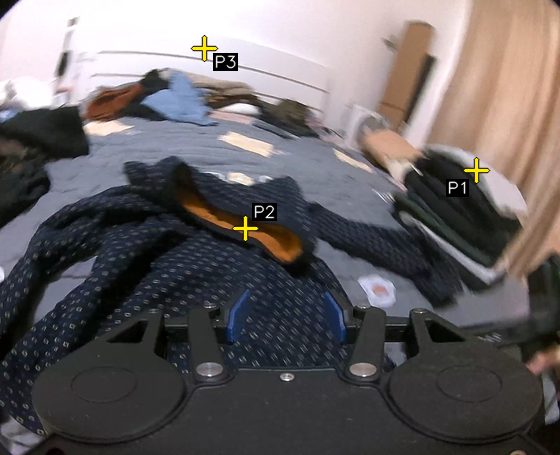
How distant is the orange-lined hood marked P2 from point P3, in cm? Straight line: 166.6 cm.
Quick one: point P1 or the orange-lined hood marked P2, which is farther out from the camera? Point P1.
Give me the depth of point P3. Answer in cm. 138.9 cm from the camera.
